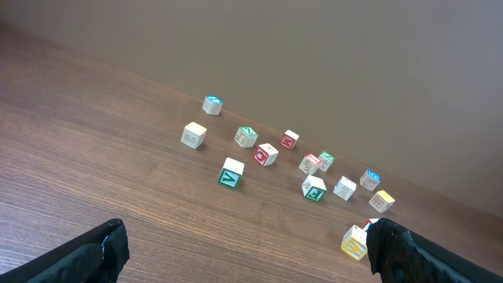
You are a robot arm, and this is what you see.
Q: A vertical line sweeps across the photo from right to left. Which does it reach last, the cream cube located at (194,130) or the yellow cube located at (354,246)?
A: the cream cube
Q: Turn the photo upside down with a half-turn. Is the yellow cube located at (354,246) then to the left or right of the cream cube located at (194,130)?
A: left
